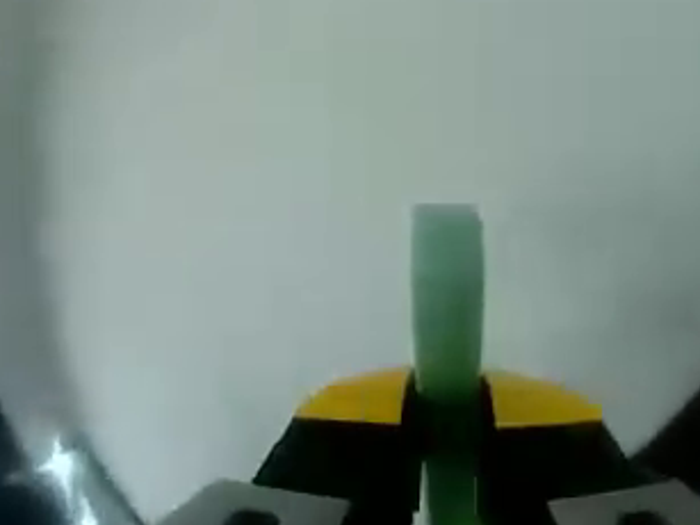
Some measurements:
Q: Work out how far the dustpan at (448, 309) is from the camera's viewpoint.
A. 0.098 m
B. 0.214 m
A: A
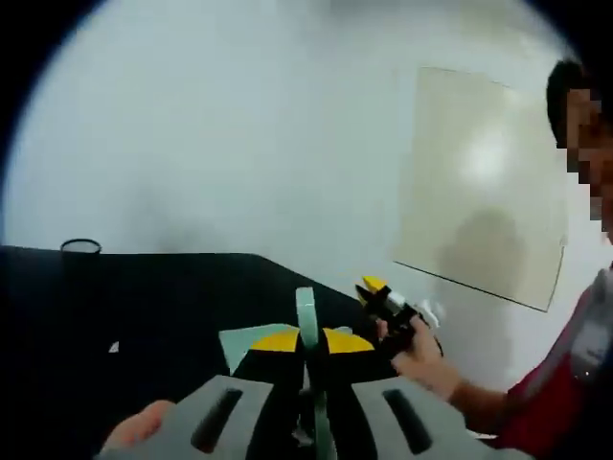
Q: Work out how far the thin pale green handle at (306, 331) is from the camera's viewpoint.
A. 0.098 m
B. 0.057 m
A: A
